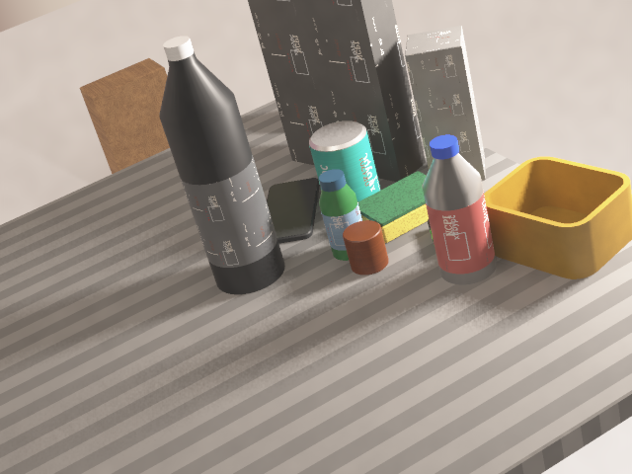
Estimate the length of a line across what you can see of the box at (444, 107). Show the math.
Actual span ≈ 7.2 cm
Endpoints: (417, 112), (474, 102)
Apparent span = √((474 - 417)² + (112 - 102)²) = 58 px
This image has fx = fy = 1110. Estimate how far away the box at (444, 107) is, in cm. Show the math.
Depth = focal length × actual span / apparent span = 1110 × 7.2 / 58 = 137.8 cm
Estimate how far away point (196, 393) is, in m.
1.193
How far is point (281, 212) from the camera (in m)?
1.464
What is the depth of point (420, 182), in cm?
140.1
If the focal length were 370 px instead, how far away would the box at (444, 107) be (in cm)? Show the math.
Depth = focal length × actual span / apparent span = 370 × 7.2 / 58 = 45.9 cm
